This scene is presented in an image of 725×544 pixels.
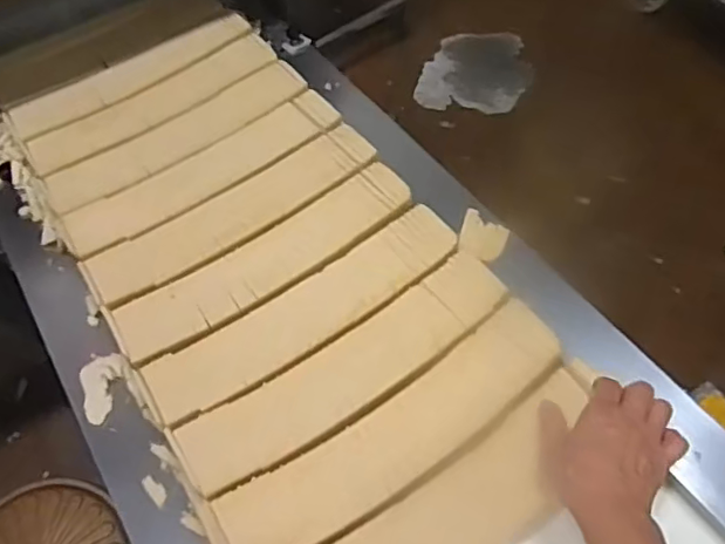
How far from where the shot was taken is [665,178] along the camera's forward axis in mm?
2185

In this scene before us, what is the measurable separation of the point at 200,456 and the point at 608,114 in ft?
7.128

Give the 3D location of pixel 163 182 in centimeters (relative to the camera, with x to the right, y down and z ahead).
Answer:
(-25.7, -11.6, 83.2)

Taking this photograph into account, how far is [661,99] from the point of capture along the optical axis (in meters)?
2.425

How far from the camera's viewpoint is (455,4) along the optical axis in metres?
2.670

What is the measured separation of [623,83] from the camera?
8.122 ft

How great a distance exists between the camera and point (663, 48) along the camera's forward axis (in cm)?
253.4

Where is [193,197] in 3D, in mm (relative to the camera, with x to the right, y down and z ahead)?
(-212, -93, 810)

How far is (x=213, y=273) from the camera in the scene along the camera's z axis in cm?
74.4

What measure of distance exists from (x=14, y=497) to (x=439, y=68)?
1.844 metres

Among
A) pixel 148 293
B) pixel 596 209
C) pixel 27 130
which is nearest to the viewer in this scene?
pixel 148 293

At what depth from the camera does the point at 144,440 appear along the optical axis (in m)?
0.682

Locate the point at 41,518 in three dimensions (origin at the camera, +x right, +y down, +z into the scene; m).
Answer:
(-0.756, 0.581, 1.509)

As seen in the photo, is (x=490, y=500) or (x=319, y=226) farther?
(x=319, y=226)

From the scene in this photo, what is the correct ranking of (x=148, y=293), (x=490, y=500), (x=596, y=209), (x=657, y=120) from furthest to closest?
(x=657, y=120), (x=596, y=209), (x=148, y=293), (x=490, y=500)

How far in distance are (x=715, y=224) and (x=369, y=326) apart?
1.773 metres

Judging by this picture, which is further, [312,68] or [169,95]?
[312,68]

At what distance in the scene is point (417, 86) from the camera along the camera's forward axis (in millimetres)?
2233

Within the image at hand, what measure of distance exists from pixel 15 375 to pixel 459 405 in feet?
4.619

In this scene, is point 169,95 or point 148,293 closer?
point 148,293

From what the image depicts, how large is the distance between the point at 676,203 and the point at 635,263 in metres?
0.312

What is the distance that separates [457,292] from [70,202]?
1.659 ft

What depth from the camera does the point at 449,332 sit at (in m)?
0.686
